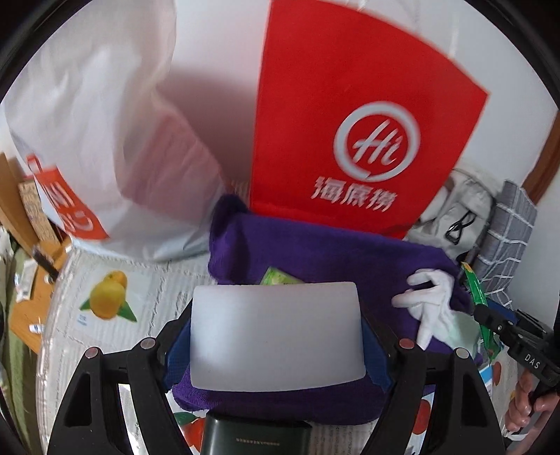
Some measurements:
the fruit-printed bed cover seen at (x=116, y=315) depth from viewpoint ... 183 millimetres
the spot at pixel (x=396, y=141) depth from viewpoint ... 161 millimetres
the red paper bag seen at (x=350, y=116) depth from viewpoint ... 149 millimetres
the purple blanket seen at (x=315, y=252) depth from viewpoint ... 262 millimetres
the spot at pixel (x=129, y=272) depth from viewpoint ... 215 millimetres
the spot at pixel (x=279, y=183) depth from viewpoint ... 218 millimetres
